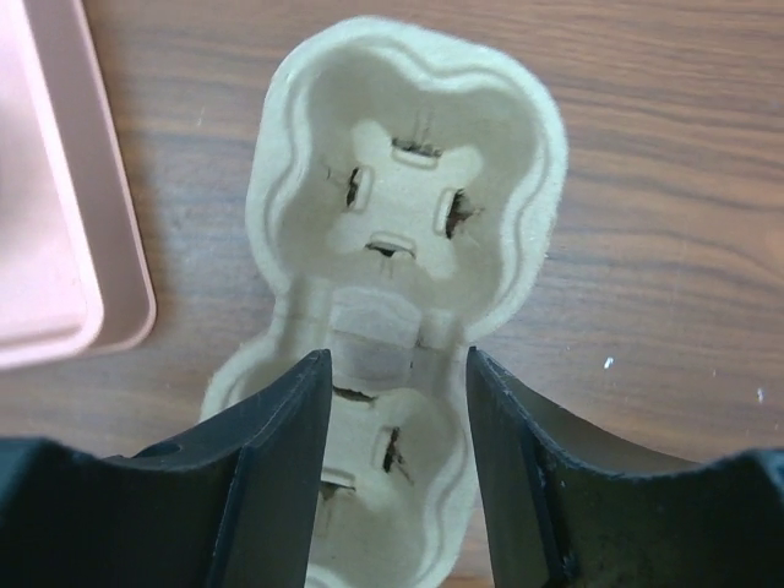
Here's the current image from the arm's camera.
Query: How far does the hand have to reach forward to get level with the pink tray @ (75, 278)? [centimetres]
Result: about 7cm
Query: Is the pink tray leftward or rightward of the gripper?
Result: left
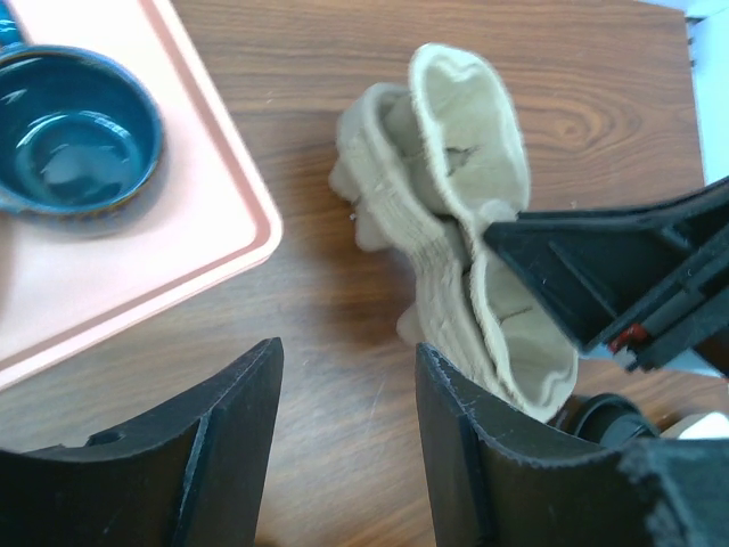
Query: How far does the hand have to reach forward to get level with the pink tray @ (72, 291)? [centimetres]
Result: about 8cm
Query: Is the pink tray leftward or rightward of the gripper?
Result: left
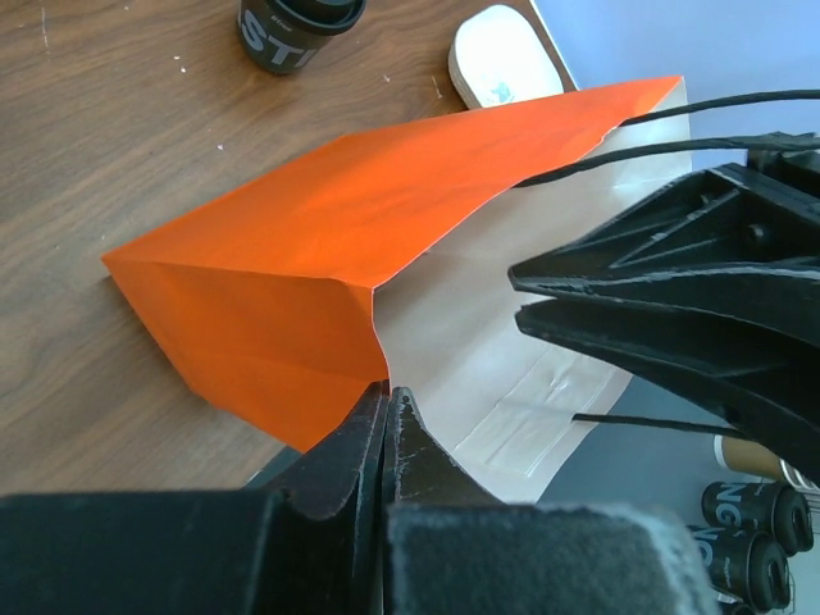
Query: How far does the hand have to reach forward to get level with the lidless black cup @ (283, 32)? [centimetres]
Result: about 31cm
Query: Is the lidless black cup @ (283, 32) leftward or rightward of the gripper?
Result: left
